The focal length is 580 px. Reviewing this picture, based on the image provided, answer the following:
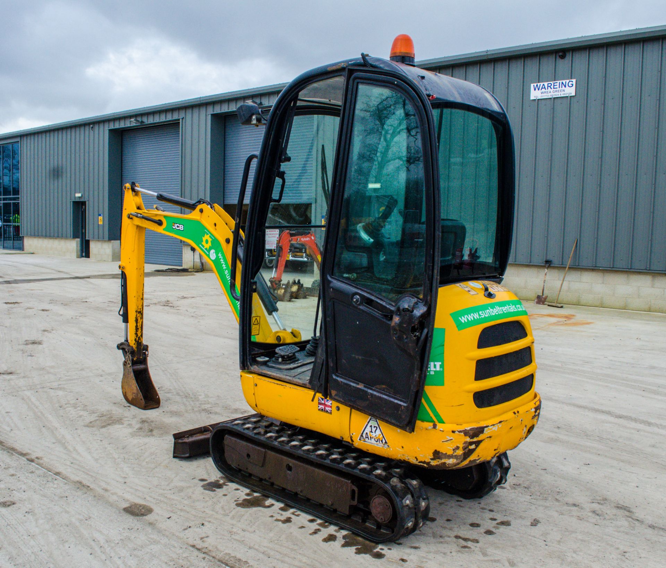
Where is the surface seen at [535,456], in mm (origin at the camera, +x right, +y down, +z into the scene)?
(1684, 1434, 4824)

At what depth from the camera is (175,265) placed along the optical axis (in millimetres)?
24281

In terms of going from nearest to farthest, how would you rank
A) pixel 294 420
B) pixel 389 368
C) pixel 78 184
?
pixel 389 368, pixel 294 420, pixel 78 184

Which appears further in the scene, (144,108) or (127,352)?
(144,108)

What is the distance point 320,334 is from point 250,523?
124 cm

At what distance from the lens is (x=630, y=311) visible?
520 inches

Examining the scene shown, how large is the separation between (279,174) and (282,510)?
221cm

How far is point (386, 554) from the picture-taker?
3.27 metres

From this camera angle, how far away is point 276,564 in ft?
10.3

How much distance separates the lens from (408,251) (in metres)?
3.11

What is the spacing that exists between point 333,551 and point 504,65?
47.4ft

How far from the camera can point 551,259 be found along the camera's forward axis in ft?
47.0

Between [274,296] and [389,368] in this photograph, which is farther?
[274,296]

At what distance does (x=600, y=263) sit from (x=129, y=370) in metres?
11.5

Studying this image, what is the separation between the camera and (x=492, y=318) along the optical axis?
3.21 m

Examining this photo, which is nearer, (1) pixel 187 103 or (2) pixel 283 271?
(2) pixel 283 271

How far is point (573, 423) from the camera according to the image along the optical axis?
18.5ft

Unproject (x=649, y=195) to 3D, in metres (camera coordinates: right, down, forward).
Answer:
(7.15, -2.01, 13.07)

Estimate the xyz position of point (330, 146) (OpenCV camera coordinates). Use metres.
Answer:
(-0.02, -0.91, 3.86)

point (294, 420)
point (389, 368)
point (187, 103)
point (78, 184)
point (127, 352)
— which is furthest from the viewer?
point (78, 184)

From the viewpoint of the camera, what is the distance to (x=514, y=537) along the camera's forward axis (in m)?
3.53

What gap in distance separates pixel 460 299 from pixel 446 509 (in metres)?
1.62

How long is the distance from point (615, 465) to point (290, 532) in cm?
283
